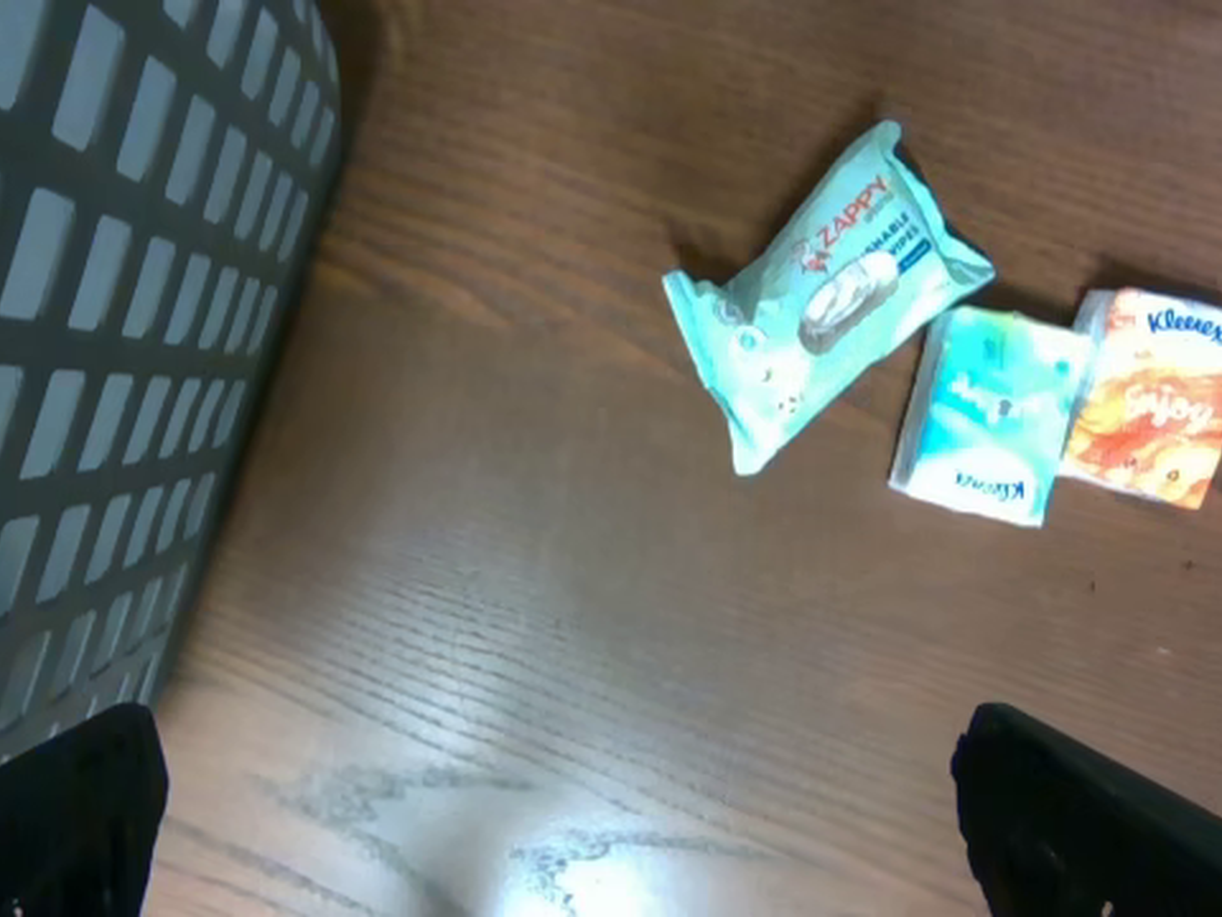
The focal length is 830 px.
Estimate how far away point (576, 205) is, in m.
0.34
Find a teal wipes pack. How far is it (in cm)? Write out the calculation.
Location: (864, 268)
Edge pixels: (700, 382), (938, 211)
Size in the image = √((938 − 700)² + (382 − 211)²) = 293 px
Real size ≈ 10.4 cm
Distance = focal length × real size ÷ size in the image = 830 × 10.4 ÷ 293 = 29.5 cm
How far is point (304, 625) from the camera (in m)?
0.36
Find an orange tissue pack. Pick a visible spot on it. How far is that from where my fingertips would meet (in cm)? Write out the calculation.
Where the fingertips would meet: pixel (544, 753), depth ≈ 9.5 cm
Orange tissue pack: pixel (1169, 365), depth ≈ 29.6 cm
Forward = object depth − fingertip depth = 29.6 − 9.5 = 20.1 cm
Right of the fingertips ≈ 22.4 cm
Down from the fingertips ≈ -6.8 cm
Straight-line distance = √(forward² + right² + down²) = √(20.1² + 22.4² + (-6.8)²) = 30.9 cm
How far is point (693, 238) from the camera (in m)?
0.34
